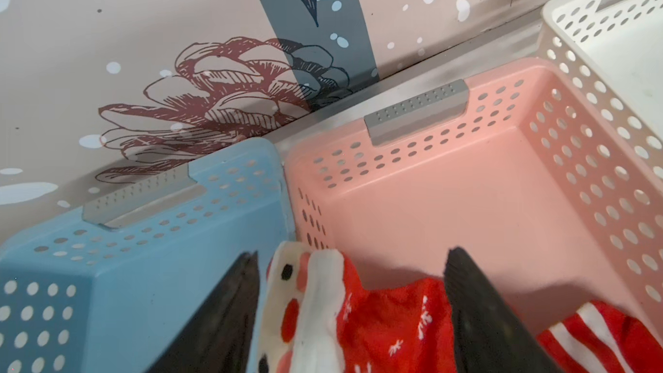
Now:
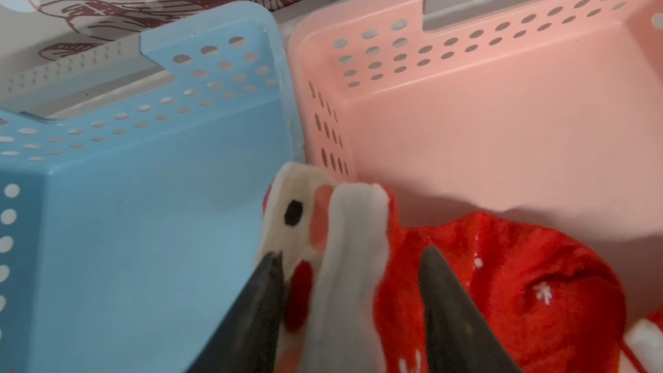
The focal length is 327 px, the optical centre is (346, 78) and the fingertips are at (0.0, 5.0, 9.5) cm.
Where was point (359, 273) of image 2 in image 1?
[327, 306]
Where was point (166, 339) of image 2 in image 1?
out of view
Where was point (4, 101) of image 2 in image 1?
[92, 216]
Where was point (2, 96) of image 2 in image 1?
[91, 213]
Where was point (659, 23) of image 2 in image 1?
[534, 128]
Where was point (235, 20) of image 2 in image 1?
[250, 150]
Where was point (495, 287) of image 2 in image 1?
[440, 336]
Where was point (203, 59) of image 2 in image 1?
[228, 177]
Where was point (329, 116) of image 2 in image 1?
[313, 211]
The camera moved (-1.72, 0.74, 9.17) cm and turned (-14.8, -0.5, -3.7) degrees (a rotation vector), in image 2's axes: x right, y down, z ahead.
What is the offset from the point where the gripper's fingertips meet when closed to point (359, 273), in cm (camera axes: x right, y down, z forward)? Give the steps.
Same point in image 1: (327, 306)
Lens distortion: small, but non-square pixels can throw off triangulation
Estimated depth ≈ 8.0 cm
Right of the camera ≈ 0.3 cm
Down from the camera ≈ 4.5 cm
From the fingertips = (right, down, depth) − fingertips = (0.3, 4.5, 8.0) − (0.0, 5.0, 9.5) = (0.3, -0.5, -1.5) cm
Would the fingertips close on that exact spot? maybe
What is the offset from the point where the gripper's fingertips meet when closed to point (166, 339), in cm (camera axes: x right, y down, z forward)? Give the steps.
Same point in image 1: out of view, so can't triangulate
Estimated depth ≈ 18.3 cm
Right of the camera ≈ -10.1 cm
Down from the camera ≈ 13.8 cm
From the fingertips = (right, down, depth) − fingertips = (-10.1, 13.8, 18.3) − (0.0, 5.0, 9.5) = (-10.1, 8.8, 8.8) cm
Would the fingertips close on that exact spot? no
